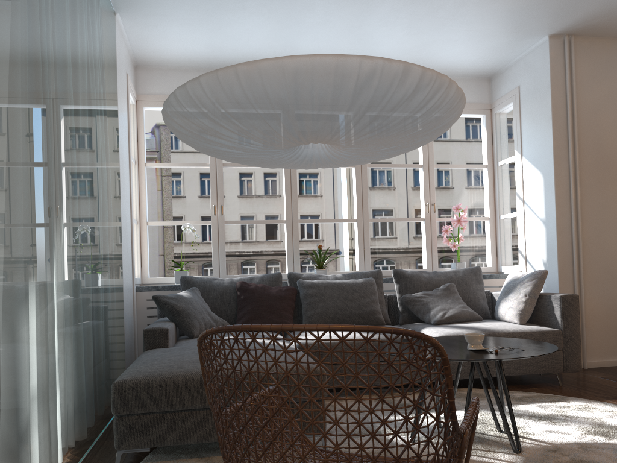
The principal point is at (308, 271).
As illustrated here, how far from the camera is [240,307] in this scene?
4125mm

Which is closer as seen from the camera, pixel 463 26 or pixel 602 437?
pixel 602 437

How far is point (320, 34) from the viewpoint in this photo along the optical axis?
169 inches

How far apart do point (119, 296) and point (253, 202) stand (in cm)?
5722

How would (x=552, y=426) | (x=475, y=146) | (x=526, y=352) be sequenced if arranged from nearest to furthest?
(x=526, y=352) → (x=552, y=426) → (x=475, y=146)

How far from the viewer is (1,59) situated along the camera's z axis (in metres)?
1.69

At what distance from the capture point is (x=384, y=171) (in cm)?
5493

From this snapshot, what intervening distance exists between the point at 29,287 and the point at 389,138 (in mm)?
1626

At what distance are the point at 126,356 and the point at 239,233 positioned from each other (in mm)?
57069

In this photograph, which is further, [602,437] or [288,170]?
[288,170]

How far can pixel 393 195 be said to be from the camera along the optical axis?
179ft

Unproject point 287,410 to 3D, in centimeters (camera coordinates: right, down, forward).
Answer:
(-8, 51, 195)

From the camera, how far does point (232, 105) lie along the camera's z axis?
84.0 inches

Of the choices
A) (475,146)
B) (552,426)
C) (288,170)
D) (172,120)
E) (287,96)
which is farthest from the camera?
(475,146)

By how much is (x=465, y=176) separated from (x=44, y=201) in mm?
54008

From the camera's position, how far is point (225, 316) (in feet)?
13.6

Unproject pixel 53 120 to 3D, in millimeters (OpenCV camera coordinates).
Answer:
(-1071, -632, 2236)

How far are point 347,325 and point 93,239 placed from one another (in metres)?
2.17

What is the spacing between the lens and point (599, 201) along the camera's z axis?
4510mm

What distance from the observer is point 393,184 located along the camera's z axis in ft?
179

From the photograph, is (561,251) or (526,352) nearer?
(526,352)

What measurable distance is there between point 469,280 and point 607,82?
6.74 ft

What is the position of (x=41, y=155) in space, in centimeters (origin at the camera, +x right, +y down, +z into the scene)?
(-104, -45, 207)
